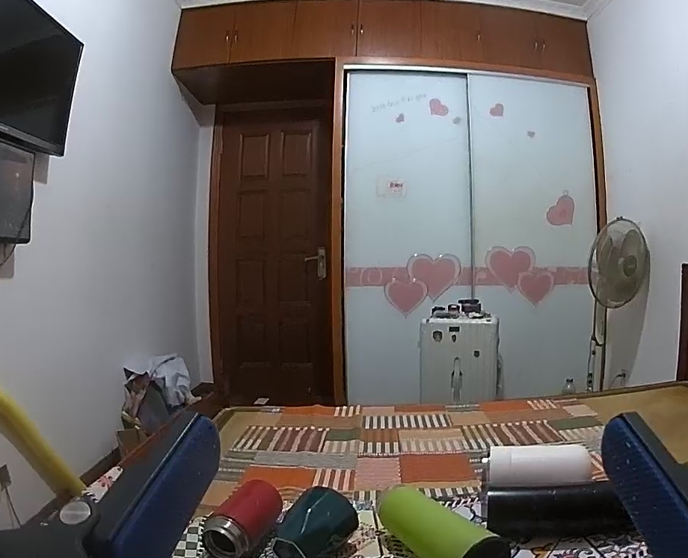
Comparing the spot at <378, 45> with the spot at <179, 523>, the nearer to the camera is the spot at <179, 523>.
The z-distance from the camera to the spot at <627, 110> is 200 cm.
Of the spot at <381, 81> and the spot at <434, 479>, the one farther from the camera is the spot at <381, 81>.
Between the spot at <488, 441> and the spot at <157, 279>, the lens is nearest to the spot at <488, 441>.
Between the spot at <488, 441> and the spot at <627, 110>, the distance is 192 cm.
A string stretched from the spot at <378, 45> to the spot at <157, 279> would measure 181 cm.
